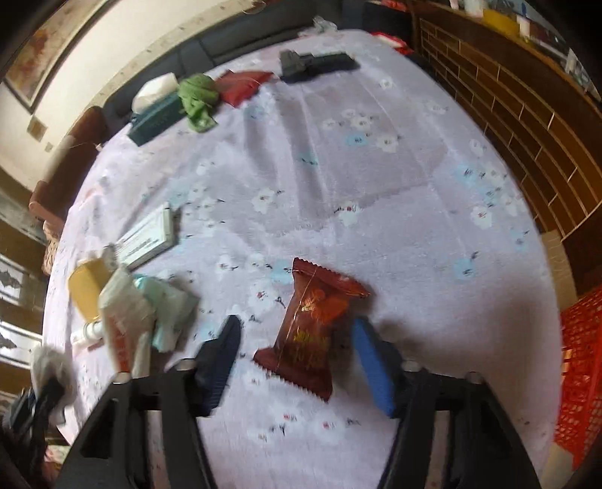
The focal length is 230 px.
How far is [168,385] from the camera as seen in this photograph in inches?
2.37

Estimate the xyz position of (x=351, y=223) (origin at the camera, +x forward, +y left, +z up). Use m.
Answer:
(0.165, -0.040, 0.027)

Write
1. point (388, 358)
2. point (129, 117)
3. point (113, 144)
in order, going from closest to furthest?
1. point (388, 358)
2. point (113, 144)
3. point (129, 117)

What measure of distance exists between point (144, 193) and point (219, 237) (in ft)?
0.601

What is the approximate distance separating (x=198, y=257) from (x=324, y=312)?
13.1 cm

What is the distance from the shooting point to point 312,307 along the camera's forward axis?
12.4 centimetres

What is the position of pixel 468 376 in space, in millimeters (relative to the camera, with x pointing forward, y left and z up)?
(60, -64, -44)

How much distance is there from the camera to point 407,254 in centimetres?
14.4

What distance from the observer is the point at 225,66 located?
40.2cm

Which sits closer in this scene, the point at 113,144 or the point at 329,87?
the point at 329,87

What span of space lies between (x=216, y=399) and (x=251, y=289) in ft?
0.344

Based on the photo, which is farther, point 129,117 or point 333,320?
point 129,117

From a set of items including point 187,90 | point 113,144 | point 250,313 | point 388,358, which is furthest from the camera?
point 113,144

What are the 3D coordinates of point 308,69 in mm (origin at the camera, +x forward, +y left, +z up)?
(255, -18, 280)

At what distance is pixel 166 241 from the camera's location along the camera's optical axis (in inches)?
8.01

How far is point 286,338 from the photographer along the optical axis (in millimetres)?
121

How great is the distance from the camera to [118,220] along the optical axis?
0.904 ft

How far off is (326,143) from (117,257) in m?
0.270

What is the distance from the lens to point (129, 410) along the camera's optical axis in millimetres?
46

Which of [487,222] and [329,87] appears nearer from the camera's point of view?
[487,222]

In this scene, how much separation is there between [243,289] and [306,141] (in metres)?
0.155

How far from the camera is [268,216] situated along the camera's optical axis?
0.188 m

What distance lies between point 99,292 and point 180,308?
11.5cm
